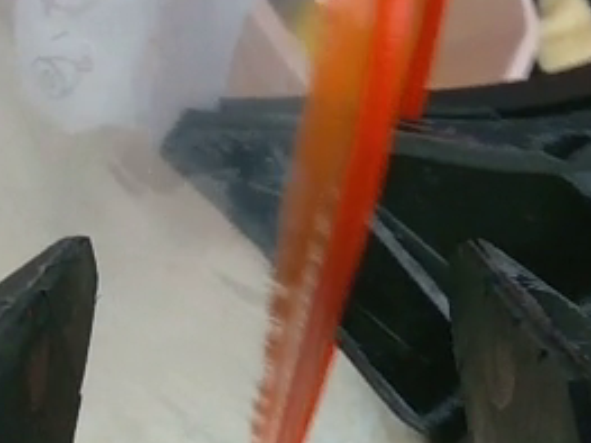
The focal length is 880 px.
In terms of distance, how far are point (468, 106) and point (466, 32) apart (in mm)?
339

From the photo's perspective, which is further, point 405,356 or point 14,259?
point 14,259

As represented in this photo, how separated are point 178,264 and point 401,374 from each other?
0.280 meters

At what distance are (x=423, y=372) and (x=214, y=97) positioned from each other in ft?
0.227

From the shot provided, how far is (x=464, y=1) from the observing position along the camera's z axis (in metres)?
0.494

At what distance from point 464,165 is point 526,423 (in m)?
0.067

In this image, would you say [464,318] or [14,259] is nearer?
[464,318]

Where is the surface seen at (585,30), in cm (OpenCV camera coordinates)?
(17.1, -11.3, 51.5)

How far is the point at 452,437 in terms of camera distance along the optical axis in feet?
0.588

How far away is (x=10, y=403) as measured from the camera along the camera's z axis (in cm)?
10.2

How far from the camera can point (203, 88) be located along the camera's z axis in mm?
170

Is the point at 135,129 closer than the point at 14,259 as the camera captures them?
Yes

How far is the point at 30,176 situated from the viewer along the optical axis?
0.396 meters

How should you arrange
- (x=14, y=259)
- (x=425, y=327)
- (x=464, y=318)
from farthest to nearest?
(x=14, y=259) > (x=425, y=327) > (x=464, y=318)

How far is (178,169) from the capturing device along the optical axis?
183 mm

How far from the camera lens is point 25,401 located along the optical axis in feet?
0.355

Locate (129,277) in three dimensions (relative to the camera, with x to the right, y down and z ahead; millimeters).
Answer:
(-80, 26, 425)

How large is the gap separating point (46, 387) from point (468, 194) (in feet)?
0.284

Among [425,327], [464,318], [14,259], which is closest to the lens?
[464,318]

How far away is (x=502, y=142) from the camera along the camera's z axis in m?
0.163

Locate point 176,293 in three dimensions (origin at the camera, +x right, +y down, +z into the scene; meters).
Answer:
(-0.060, 0.035, 0.444)

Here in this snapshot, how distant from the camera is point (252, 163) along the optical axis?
0.177m

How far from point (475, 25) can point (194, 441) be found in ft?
0.892
